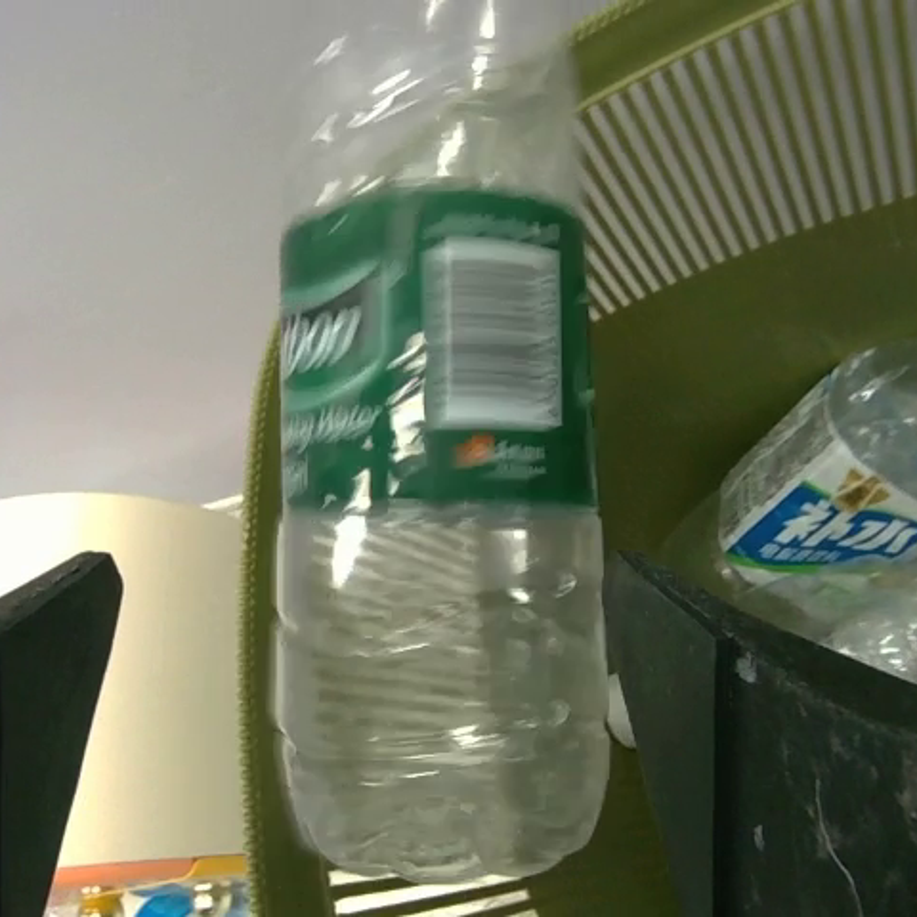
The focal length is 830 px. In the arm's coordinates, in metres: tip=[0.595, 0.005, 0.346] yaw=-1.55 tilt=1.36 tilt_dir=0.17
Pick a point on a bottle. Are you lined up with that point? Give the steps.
Bottle: at (868, 472)
Going straight down, the gripper lands at: (408, 588)
Offset right in the picture: about 0.076 m
Offset up in the picture: about 0.067 m
Picture right, in the arm's axes = (cos(yaw), sin(yaw)) = (cos(-1.55), sin(-1.55)) = (0.021, -1.000)
Picture up, in the arm's axes = (-sin(yaw), cos(yaw)) = (1.000, 0.021)
Move = offset right * picture right + offset up * picture up = 0.076 * (0.021, -1.000) + 0.067 * (1.000, 0.021) = (0.069, -0.075) m
New position = tip + move = (0.595, 0.005) + (0.069, -0.075) = (0.664, -0.070) m
Distance to move = sqrt(0.069^2 + (-0.075)^2) = 0.102 m
Lined up (within 0.02 m)? 0.102 >= 0.02, so no
